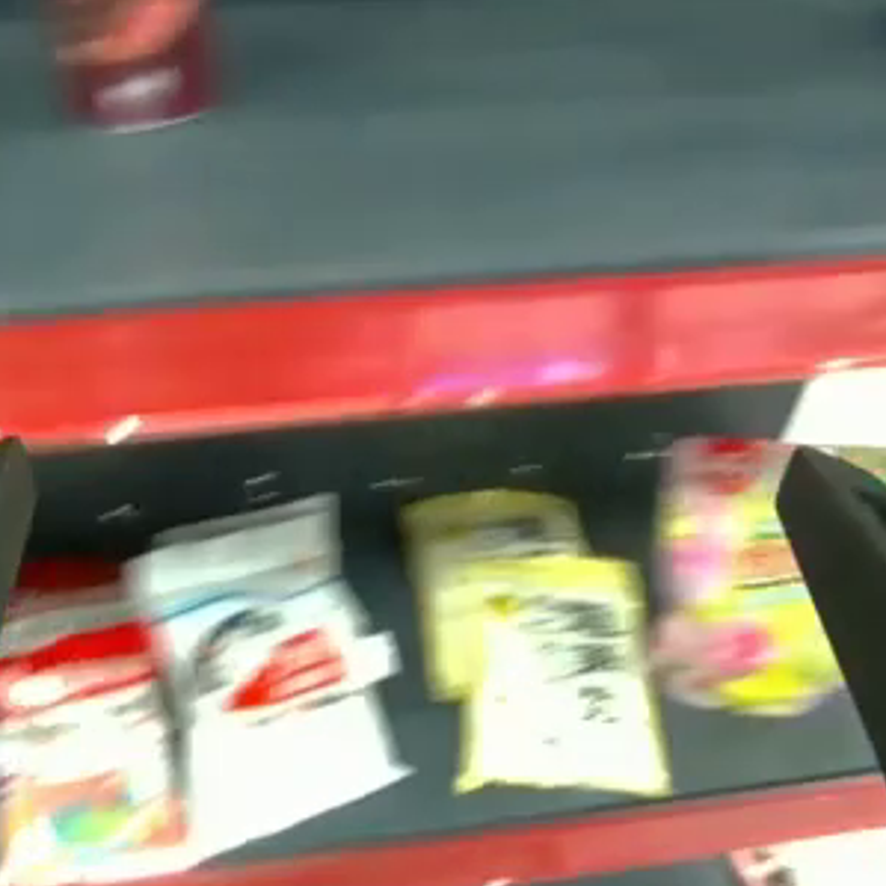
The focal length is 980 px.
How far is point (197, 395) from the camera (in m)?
0.328
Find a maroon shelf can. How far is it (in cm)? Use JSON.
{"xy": [131, 37], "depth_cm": 39.1}
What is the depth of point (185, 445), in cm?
73.9
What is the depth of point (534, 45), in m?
0.484
